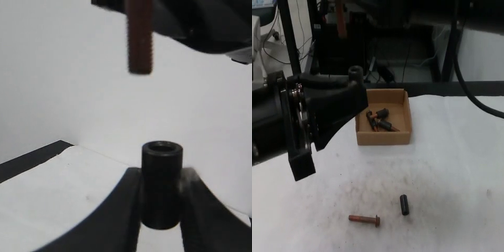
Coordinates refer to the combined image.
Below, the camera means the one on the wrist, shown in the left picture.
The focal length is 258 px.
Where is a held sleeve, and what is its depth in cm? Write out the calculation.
Position in the image: (162, 191)
Opposite edges: (162, 140), (162, 229)
Span in the image = 229 - 140 = 89 px
Actual span: about 3.5 cm
Distance = focal length * actual span / span in the image = 258 * 3.5 / 89 = 10.1 cm
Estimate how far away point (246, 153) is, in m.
0.654
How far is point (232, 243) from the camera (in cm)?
6.3
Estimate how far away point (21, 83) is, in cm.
82.7
